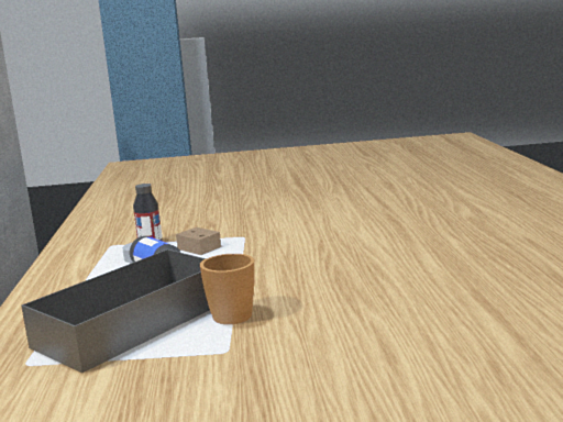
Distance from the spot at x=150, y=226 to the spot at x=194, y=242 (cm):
10
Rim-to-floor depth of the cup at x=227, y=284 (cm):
8
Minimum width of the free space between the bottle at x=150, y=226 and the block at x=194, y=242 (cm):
4
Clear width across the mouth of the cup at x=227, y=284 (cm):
7
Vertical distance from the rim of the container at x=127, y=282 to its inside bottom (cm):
6
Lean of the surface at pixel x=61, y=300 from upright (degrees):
0
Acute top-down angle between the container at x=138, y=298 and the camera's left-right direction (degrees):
50
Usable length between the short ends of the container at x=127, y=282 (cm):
25
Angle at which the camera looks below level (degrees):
16
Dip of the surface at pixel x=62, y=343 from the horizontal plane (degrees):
90
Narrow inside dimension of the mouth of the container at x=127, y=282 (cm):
12
